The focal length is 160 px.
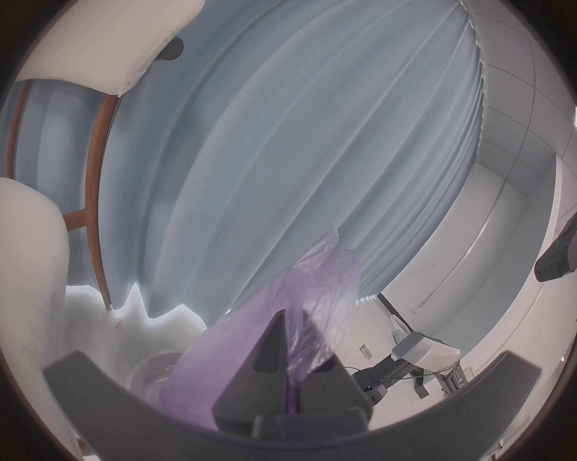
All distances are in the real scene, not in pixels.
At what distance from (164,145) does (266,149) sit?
0.227 metres

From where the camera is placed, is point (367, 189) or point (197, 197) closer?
point (197, 197)

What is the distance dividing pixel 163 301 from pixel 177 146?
450mm

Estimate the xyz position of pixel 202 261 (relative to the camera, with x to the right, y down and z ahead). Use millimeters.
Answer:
(-266, 93, 434)

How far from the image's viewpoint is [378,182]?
53.0 centimetres

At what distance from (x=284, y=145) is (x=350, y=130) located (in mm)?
144

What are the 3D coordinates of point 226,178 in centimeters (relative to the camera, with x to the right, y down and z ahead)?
(-13.0, -11.0, 30.0)

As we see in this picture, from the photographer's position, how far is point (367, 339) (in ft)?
3.513

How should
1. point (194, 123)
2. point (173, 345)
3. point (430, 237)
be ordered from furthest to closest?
point (430, 237) → point (173, 345) → point (194, 123)

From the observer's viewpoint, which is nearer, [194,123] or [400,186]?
[194,123]

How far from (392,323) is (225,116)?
8.030 ft

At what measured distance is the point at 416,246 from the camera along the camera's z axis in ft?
4.760

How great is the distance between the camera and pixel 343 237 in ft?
2.011

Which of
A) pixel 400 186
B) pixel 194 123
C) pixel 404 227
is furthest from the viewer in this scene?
pixel 404 227

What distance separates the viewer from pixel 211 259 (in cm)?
42.5

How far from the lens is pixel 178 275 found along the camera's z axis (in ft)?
1.233

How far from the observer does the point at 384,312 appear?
5.832ft

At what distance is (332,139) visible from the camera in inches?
11.36

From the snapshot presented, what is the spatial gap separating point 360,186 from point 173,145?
0.474 m

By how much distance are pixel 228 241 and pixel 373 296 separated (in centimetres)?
225.3

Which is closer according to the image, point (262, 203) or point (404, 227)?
point (262, 203)

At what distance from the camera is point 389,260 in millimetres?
1128

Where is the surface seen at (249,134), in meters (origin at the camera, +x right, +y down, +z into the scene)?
(-0.074, -0.183, 0.261)
